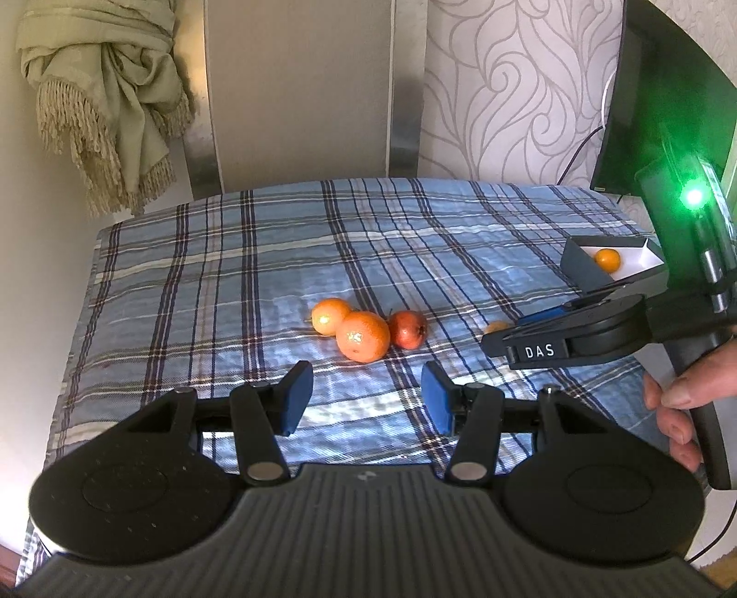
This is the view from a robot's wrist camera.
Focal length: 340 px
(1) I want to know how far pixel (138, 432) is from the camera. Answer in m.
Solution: About 0.064 meters.
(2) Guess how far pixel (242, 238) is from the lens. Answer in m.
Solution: About 0.387 meters.
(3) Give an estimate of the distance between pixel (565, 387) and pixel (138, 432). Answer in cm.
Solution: About 27.3 centimeters.
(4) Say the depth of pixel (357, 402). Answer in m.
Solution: About 0.228 meters.
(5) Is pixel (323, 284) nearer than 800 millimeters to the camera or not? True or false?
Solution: True.
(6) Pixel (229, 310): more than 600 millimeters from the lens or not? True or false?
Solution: False.
